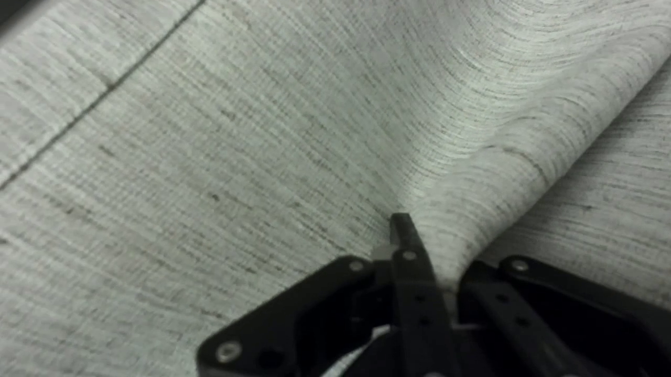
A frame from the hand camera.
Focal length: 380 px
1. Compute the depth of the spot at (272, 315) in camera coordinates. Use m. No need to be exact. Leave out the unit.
0.10
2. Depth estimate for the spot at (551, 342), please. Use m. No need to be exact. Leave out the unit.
0.08
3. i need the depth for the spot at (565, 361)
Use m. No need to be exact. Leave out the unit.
0.07
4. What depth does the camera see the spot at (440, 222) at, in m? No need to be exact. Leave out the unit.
0.14
